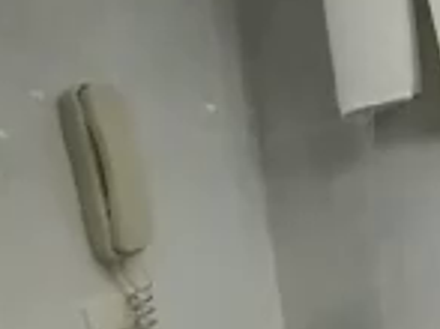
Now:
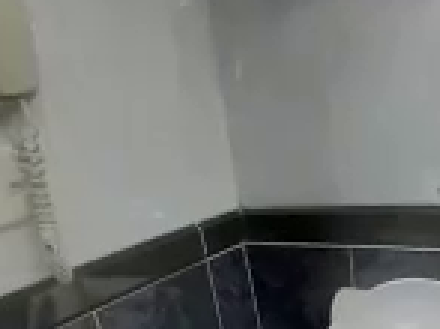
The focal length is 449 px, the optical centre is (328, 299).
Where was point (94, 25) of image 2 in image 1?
[179, 181]
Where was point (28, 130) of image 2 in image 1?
[141, 281]
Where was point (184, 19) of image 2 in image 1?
[243, 173]
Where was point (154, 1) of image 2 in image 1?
[222, 158]
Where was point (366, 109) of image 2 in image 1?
[409, 258]
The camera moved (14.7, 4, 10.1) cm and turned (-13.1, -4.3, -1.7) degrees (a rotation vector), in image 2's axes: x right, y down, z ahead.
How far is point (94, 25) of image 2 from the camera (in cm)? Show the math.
In image 1: (179, 181)
Lens distortion: too large to triangulate
Estimated depth ≈ 52.5 cm
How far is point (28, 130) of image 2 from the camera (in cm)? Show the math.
In image 1: (141, 281)
Lens distortion: too large to triangulate
Estimated depth ≈ 44.0 cm
